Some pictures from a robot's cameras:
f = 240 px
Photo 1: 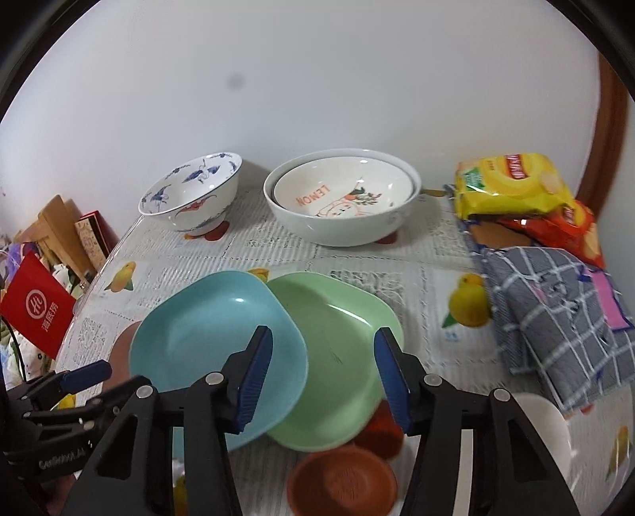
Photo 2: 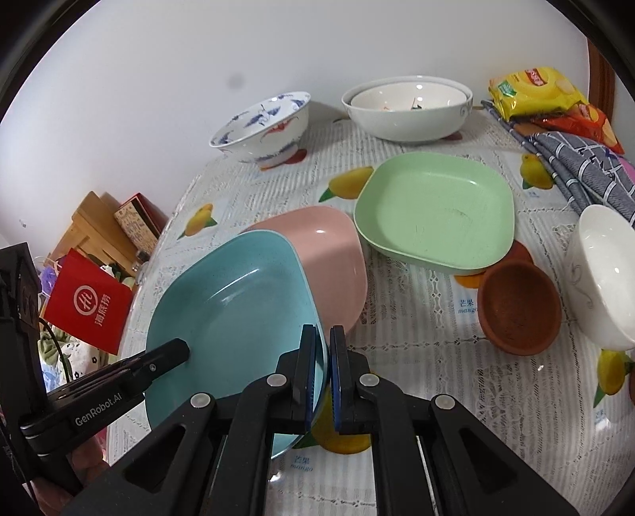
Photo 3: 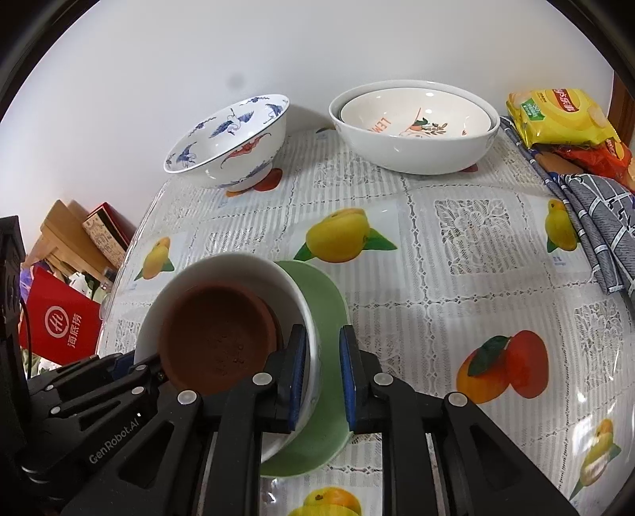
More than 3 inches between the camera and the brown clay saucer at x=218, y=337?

yes

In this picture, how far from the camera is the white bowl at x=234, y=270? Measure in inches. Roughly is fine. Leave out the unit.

5

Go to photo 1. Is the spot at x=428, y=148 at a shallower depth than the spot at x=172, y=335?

no

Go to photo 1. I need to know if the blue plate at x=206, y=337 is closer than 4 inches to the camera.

no

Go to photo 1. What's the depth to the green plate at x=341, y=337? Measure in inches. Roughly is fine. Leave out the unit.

9

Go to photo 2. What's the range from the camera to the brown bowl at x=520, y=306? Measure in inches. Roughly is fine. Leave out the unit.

5

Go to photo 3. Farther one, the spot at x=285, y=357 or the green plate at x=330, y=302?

green plate at x=330, y=302

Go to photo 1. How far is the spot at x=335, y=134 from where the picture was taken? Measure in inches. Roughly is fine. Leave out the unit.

14

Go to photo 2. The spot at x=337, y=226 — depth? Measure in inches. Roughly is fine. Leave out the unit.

9

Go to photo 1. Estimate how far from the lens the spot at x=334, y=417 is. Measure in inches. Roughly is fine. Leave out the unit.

6

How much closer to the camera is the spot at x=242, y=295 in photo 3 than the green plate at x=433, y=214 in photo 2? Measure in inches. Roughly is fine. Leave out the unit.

4

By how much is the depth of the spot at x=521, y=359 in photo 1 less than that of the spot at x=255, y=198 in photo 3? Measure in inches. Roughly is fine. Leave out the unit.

5

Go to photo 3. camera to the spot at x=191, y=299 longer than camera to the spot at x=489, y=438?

yes

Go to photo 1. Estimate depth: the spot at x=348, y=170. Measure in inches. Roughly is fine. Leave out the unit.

14

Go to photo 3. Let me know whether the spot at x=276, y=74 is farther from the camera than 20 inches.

no

